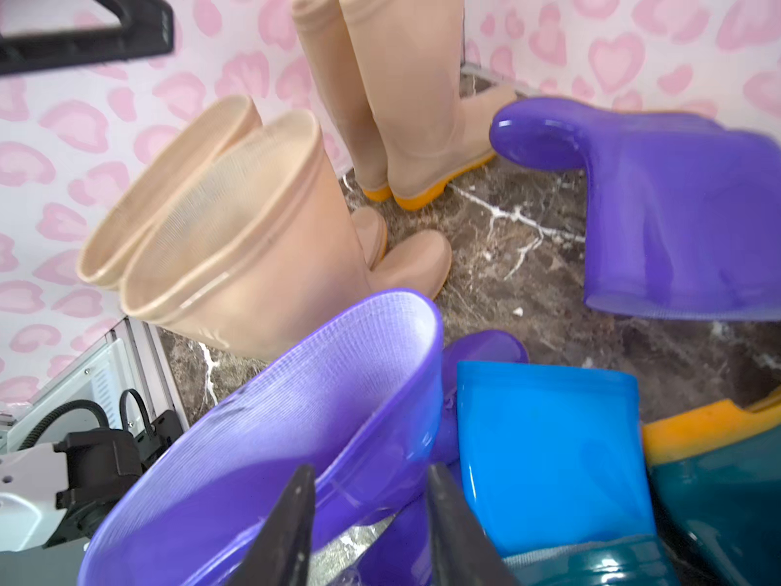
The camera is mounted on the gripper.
**From the camera's view, to catch the purple rain boot near (710, 239) before it topples sideways into the beige boot near (434, 127), put the support on its right or left side?
Options: right | left**
left

**If the purple rain boot near (710, 239) were moved to the opposite side of the gripper, would it then be to the left of the gripper from the camera's view?
Options: no | yes**
yes

